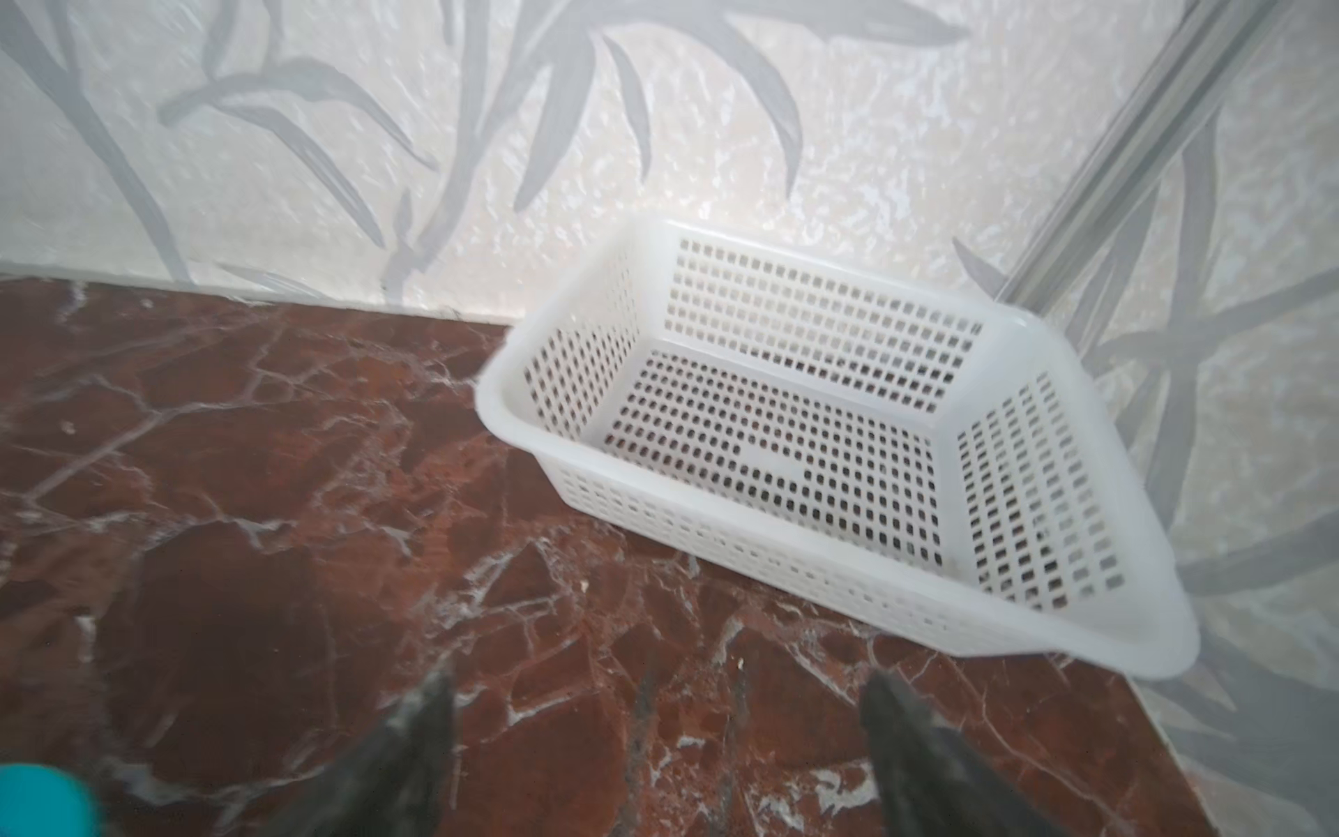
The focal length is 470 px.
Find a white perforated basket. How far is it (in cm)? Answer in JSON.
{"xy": [797, 448], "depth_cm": 39.0}
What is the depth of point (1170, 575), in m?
0.22
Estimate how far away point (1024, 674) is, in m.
0.29
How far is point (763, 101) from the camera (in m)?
0.36
